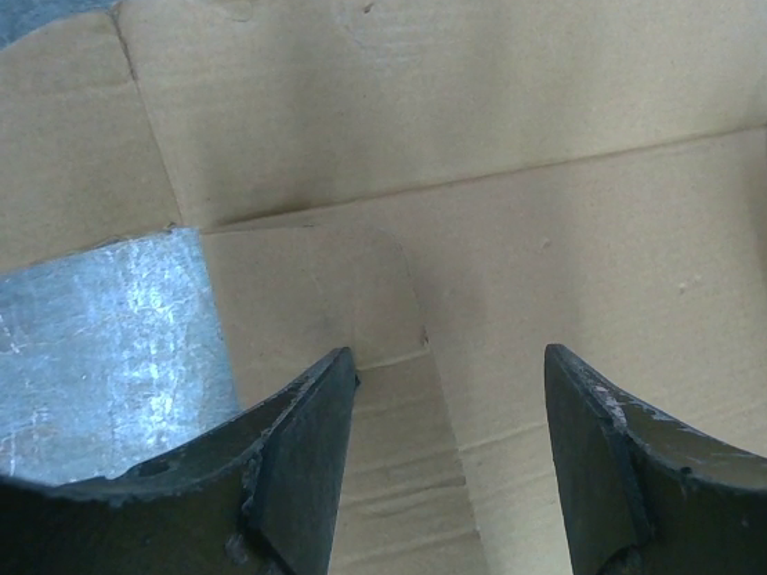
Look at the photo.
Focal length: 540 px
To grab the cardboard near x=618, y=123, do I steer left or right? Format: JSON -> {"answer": "right"}
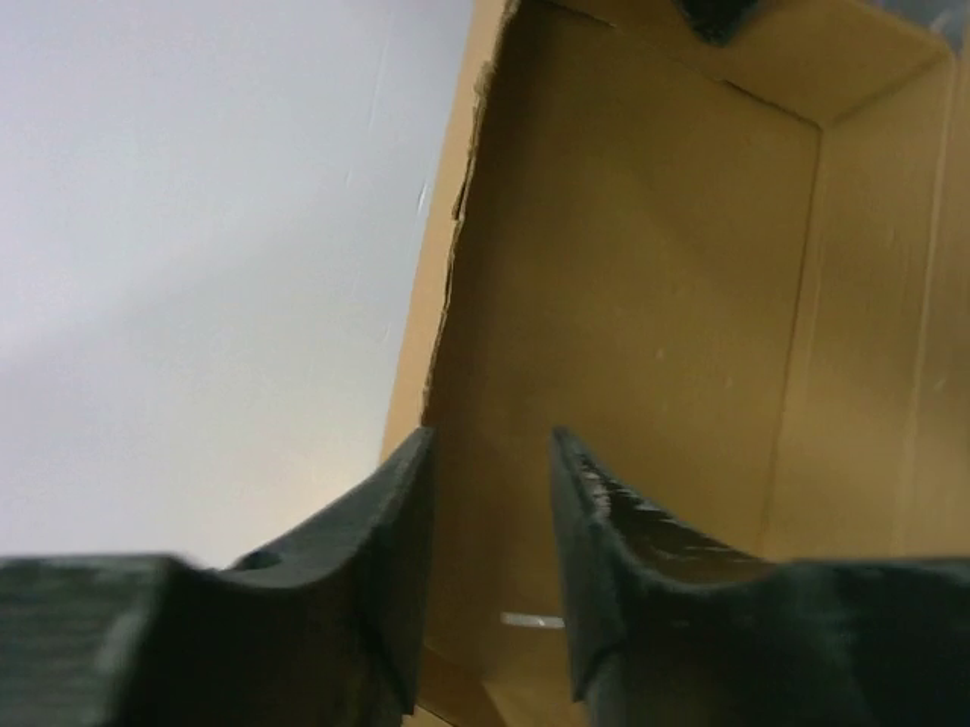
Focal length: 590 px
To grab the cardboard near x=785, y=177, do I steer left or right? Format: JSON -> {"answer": "right"}
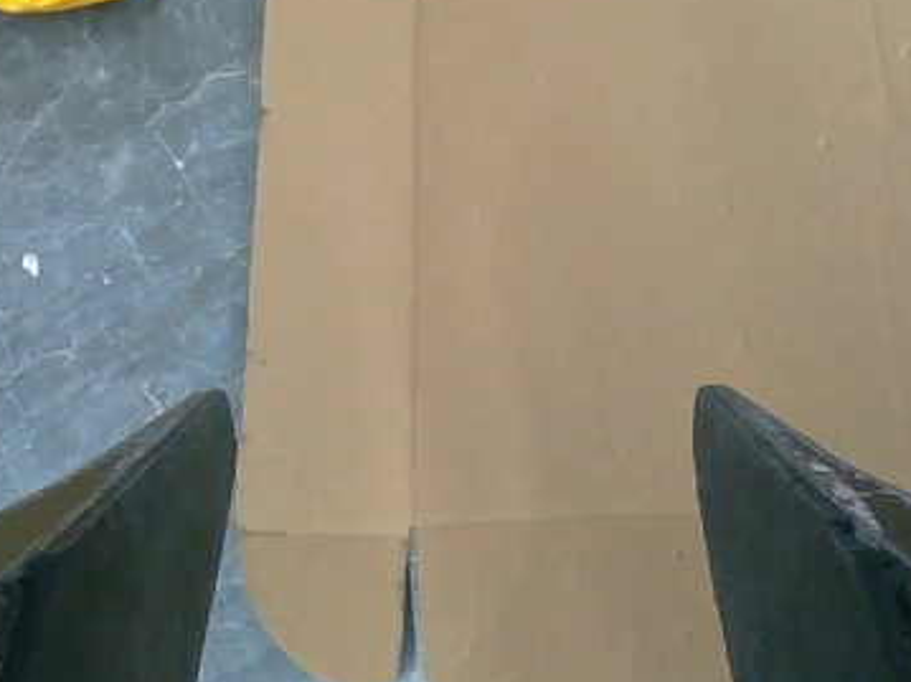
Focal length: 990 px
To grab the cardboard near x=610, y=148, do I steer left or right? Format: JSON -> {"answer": "right"}
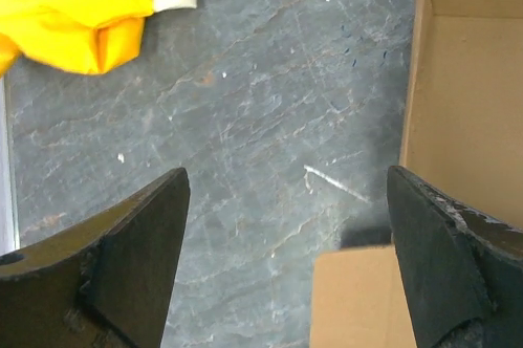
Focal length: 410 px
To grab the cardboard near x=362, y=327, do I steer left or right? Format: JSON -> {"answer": "right"}
